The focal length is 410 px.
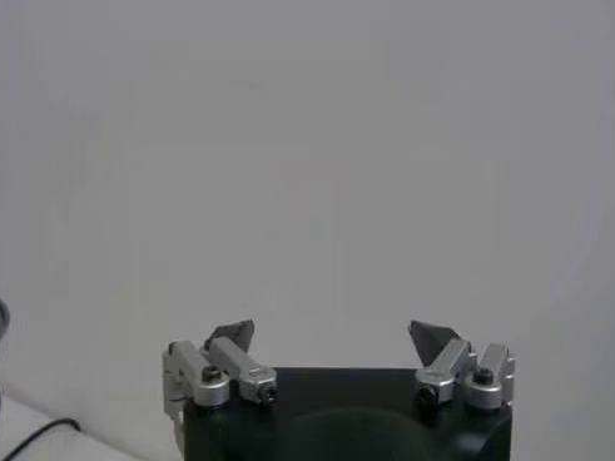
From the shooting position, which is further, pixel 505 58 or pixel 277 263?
pixel 277 263

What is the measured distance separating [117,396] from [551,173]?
54.5 cm

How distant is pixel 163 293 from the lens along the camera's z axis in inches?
19.20

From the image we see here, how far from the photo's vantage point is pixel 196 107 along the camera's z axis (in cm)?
46.5

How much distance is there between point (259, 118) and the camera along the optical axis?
1.440ft

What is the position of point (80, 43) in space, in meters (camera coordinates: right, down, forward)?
(-0.290, -0.239, 0.526)

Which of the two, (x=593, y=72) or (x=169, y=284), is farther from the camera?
(x=169, y=284)

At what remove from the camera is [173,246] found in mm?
482

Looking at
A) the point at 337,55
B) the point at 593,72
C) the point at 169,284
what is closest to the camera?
the point at 593,72

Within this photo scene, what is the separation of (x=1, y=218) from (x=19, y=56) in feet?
0.741

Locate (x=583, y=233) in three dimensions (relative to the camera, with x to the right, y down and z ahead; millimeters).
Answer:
(241, 3, 352)

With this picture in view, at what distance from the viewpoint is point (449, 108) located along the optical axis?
1.237ft

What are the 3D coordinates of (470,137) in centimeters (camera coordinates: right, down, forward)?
(15.0, -8.6, 37.4)

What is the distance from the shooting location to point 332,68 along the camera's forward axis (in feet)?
1.343

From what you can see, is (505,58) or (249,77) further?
(249,77)

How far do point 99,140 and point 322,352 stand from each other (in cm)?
37.8

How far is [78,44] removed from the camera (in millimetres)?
528

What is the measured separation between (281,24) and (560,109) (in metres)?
0.281

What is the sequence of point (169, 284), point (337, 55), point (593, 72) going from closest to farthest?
point (593, 72)
point (337, 55)
point (169, 284)

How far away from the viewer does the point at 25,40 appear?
56.5 cm

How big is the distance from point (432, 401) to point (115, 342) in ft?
1.547

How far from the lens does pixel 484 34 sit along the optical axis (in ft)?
1.194

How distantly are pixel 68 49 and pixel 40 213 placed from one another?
219mm
